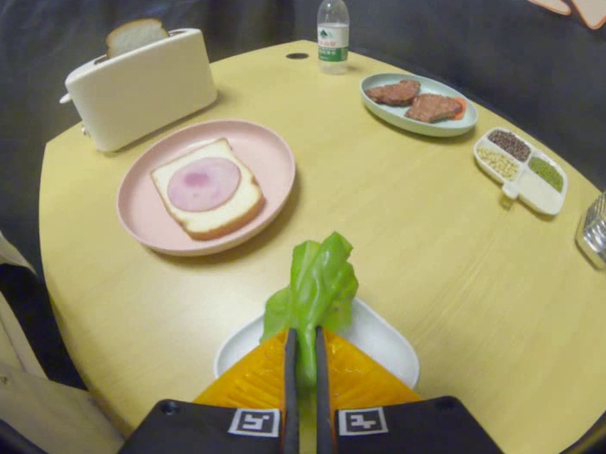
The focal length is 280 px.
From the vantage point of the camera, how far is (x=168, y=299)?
0.242 meters

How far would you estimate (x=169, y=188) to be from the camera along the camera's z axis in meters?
0.285

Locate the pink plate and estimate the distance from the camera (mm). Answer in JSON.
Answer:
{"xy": [260, 154], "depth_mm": 331}

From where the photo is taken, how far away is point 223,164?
0.300 m

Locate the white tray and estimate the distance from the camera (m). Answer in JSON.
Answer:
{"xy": [390, 344], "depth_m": 0.204}

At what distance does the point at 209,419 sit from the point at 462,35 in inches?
28.37

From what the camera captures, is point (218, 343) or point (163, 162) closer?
point (218, 343)

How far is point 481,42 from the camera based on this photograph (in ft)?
1.191

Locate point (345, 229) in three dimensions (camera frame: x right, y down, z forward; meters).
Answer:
(0.044, 0.003, 0.290)

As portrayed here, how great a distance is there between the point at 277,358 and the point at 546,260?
12.96 inches

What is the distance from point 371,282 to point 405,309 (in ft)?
0.146

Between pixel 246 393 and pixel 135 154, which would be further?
pixel 135 154

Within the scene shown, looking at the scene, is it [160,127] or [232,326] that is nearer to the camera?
[232,326]

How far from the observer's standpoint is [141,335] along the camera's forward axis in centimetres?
21.8

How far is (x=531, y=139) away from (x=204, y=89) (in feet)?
1.928

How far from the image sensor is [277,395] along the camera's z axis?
0.084 meters

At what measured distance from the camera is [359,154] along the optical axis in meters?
0.356

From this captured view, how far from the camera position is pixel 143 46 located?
26.5 cm

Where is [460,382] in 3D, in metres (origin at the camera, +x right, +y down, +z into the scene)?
(0.142, 0.163, 0.190)

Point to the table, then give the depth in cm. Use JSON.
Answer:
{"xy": [441, 266], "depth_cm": 25.9}
